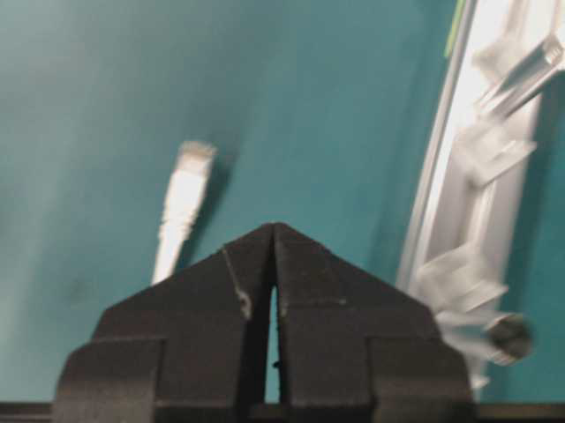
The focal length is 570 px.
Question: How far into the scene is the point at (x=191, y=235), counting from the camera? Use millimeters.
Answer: 226mm

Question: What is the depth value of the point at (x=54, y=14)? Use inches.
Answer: 9.4in

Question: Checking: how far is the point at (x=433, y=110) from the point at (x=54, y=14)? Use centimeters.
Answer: 16.2cm

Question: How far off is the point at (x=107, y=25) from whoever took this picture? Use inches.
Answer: 9.4in

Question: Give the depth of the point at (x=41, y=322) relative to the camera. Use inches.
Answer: 8.7in

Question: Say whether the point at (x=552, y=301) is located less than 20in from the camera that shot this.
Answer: Yes

